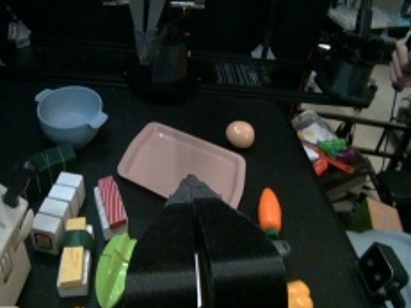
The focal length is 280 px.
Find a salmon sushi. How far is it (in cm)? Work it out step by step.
Location: (109, 202)
Edges: (97, 210), (123, 203)
Apparent size = √((123 − 97)² + (210 − 203)²) = 27 px
True size ≈ 3.7 cm
Distance = focal length × true size ÷ apparent size = 280 × 3.7 ÷ 27 = 38.4 cm
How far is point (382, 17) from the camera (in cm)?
104.8
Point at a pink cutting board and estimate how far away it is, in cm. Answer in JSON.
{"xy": [183, 160], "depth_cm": 51.3}
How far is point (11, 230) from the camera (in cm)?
27.1
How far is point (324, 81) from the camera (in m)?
0.771
